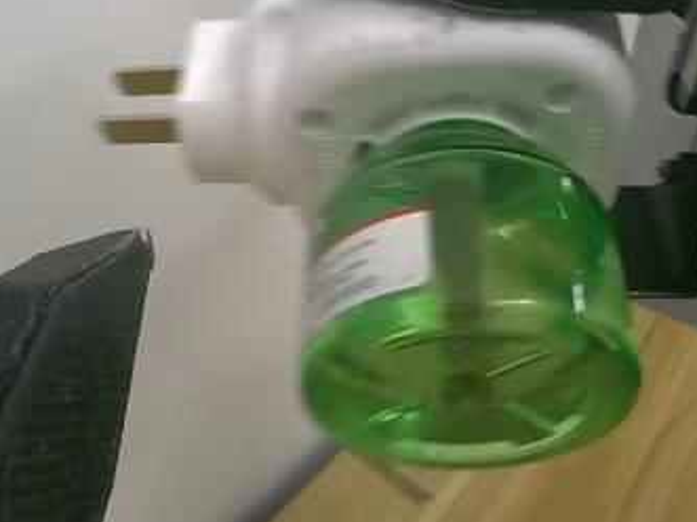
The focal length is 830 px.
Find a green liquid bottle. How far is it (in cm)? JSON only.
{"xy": [468, 323], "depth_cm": 8.8}
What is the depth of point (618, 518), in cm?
34.5
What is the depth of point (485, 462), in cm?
10.2
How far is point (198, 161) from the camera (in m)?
0.119
